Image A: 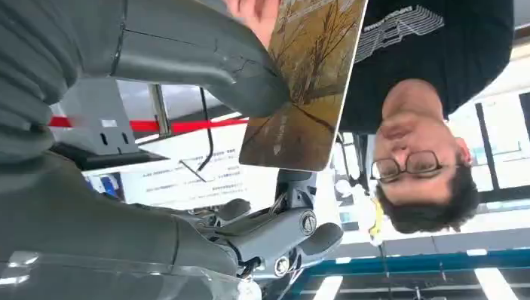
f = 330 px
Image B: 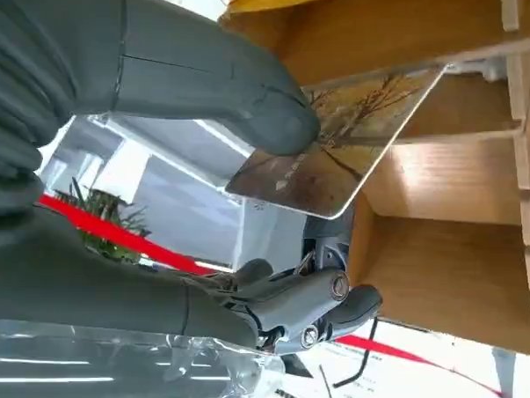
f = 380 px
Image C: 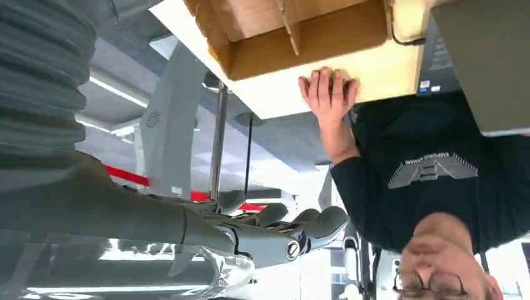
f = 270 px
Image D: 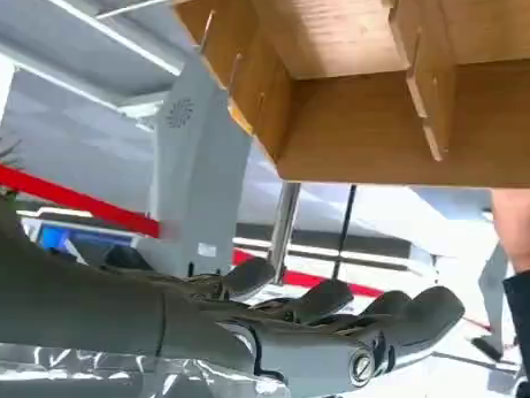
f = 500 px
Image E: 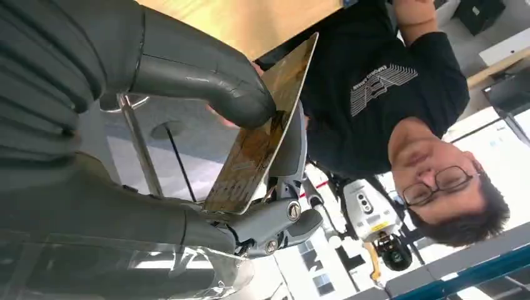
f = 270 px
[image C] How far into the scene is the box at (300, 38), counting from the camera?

0.3 metres

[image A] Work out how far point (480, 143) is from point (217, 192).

3.5 metres

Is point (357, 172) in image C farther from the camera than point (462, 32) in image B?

yep

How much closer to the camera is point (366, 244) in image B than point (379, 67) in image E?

0.5 metres

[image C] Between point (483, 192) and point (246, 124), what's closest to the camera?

point (483, 192)

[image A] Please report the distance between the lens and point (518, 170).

3.4 metres

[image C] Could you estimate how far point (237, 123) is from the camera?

2.7 metres

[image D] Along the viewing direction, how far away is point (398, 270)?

5.2 metres

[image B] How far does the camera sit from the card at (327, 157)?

0.1 metres

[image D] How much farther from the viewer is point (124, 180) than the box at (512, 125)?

4.2 metres

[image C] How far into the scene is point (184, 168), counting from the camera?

1.4 metres

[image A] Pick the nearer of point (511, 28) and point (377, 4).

point (511, 28)

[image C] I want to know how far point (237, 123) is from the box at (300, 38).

2.4 metres

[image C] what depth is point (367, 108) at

1.0 metres

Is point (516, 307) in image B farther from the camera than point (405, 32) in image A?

nope

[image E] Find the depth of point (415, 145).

0.7 metres

